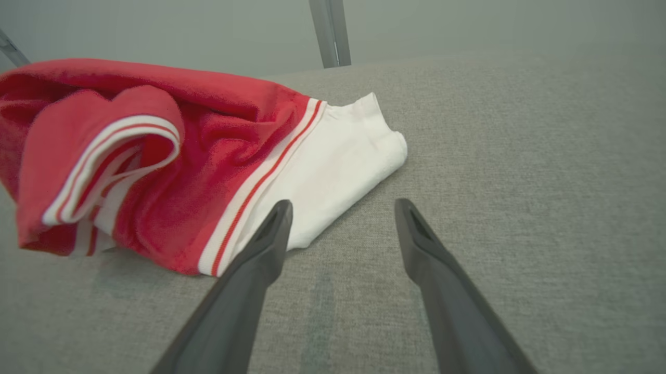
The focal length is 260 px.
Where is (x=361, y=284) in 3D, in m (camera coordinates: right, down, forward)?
(0.015, 0.049, 0.126)

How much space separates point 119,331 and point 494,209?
21.9cm

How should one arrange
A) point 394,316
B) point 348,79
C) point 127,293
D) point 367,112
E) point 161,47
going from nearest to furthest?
point 394,316
point 127,293
point 367,112
point 348,79
point 161,47

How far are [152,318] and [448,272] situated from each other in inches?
6.11

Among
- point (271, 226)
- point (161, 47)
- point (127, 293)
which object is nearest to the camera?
point (271, 226)

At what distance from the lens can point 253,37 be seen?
0.571 meters

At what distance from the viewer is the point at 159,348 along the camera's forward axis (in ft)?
0.404

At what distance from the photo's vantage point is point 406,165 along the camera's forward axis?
0.172m

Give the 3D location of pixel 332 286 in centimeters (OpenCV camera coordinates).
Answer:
(0.0, 5.1, 12.8)

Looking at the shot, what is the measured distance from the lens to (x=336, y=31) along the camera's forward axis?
54.8 cm

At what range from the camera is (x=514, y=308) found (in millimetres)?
108

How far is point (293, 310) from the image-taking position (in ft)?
0.409

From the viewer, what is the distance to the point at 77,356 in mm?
134

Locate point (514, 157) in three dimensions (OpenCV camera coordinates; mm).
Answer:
(116, -18, 160)

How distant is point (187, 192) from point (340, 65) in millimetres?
536

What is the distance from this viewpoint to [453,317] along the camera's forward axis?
0.063 meters

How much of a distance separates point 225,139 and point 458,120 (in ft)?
0.566

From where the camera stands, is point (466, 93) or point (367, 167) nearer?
point (367, 167)

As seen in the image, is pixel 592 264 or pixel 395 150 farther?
pixel 395 150

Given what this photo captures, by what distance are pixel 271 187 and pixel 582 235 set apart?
0.566ft

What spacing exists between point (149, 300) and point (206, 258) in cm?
4.2

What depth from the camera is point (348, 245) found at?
0.141 meters

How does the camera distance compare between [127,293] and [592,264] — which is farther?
[127,293]
